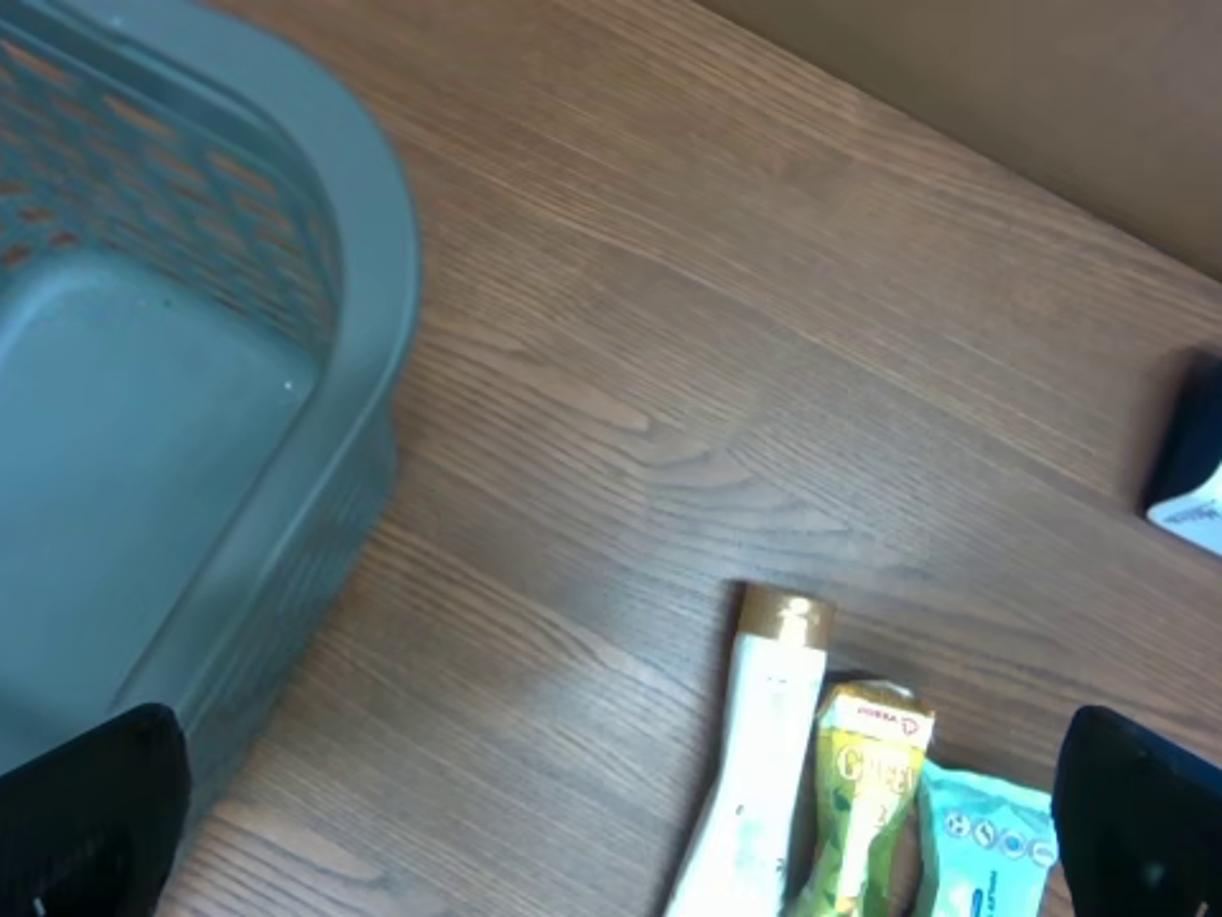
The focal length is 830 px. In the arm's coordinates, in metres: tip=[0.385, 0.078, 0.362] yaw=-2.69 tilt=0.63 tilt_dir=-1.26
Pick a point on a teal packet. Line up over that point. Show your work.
Teal packet: at (986, 816)
Going straight down, the gripper lands at: (535, 632)
Offset right in the picture ≈ 0.241 m
Offset up in the picture ≈ -0.095 m
Picture right, in the arm's axes = (cos(yaw), sin(yaw)) = (cos(-2.69), sin(-2.69)) = (-0.900, -0.436)
Picture up, in the arm's axes = (-sin(yaw), cos(yaw)) = (0.436, -0.900)
Move = offset right × picture right + offset up × picture up = 0.241 × (-0.900, -0.436) + (-0.095) × (0.436, -0.900) = (-0.258, -0.020) m
New position = tip + move = (0.385, 0.078) + (-0.258, -0.020) = (0.127, 0.058) m
Length of the move = √((-0.258)² + (-0.020)²) = 0.259 m
Lined up to begin with (within 0.02 m)? 0.259 ≥ 0.02, so no
